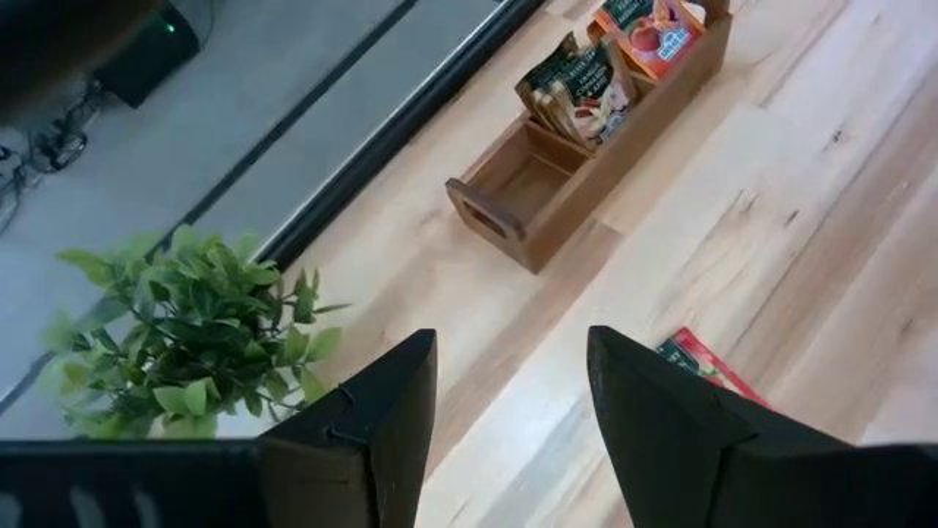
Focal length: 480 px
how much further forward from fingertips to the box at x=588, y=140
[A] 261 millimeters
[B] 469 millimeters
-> [A]
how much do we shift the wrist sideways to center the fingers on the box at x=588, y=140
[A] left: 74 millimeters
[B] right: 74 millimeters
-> [B]
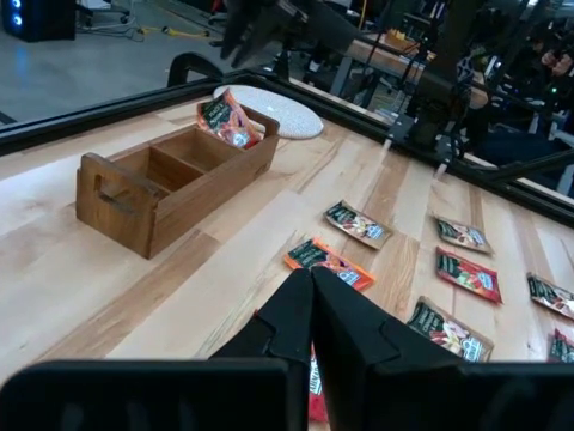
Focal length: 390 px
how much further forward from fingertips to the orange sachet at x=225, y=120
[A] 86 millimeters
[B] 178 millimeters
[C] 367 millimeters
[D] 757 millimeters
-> [C]
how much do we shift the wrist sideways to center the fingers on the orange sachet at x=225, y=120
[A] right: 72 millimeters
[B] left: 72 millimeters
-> [B]
